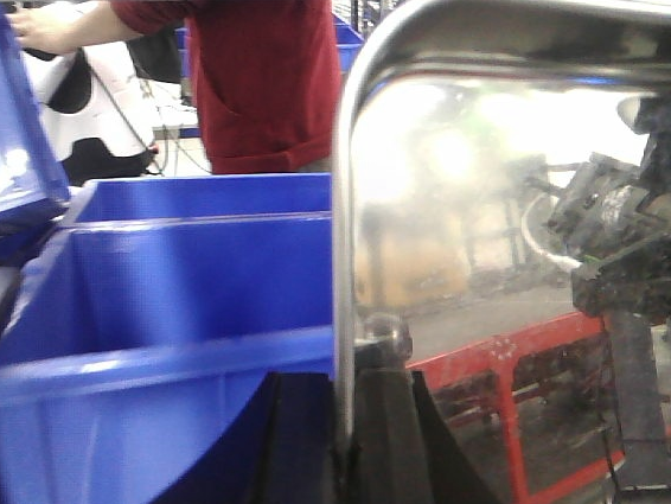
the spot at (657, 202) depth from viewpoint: 0.204 m
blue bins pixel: (196, 288)
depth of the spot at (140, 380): 0.352 m
